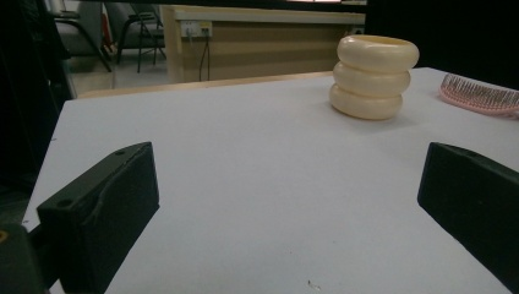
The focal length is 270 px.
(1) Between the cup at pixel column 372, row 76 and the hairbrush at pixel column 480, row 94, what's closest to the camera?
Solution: The cup
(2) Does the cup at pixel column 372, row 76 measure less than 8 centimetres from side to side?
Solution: No
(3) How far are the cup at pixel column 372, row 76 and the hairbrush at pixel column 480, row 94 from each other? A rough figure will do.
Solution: 25 centimetres
